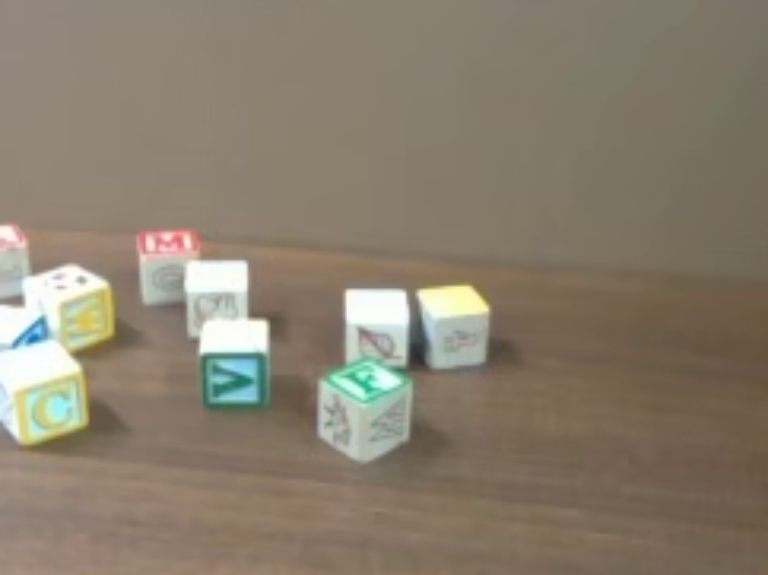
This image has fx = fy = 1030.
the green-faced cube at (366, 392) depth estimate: 43.4 centimeters
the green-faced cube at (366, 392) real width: 4.0 centimeters
